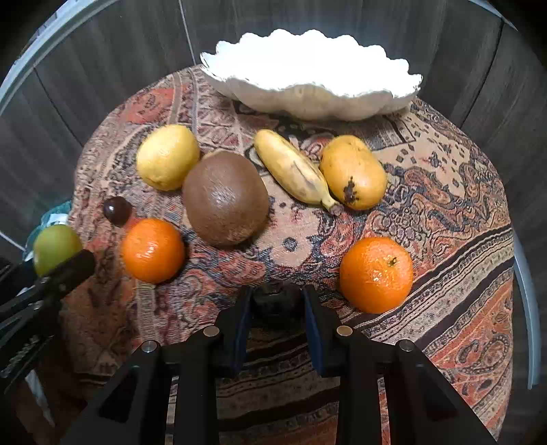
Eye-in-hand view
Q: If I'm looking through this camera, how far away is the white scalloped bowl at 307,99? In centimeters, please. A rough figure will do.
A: 15 centimeters
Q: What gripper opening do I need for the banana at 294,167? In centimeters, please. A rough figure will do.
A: 3 centimeters
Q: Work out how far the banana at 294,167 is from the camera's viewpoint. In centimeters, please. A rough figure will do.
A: 15 centimeters
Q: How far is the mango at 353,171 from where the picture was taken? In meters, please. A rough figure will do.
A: 0.13 meters
